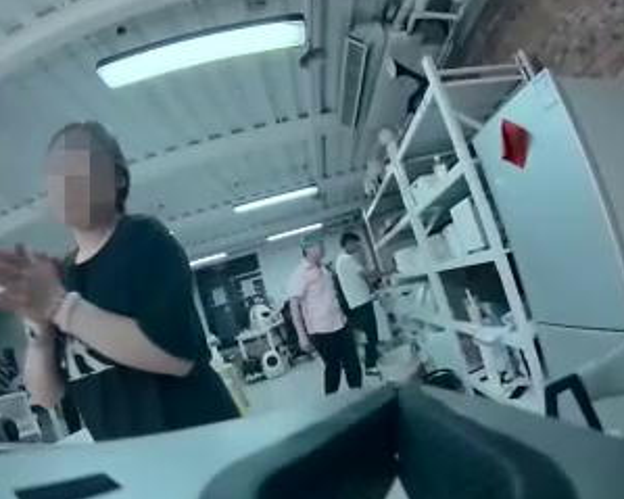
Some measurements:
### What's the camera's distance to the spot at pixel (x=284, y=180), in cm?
494.5 cm.

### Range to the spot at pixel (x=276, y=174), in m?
4.698 m.

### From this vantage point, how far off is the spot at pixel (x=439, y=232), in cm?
220.6 cm.

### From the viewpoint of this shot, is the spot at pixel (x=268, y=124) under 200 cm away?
No.

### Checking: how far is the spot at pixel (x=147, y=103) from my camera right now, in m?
2.565 m.

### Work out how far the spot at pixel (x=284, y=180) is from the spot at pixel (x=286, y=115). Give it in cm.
171.7 cm.

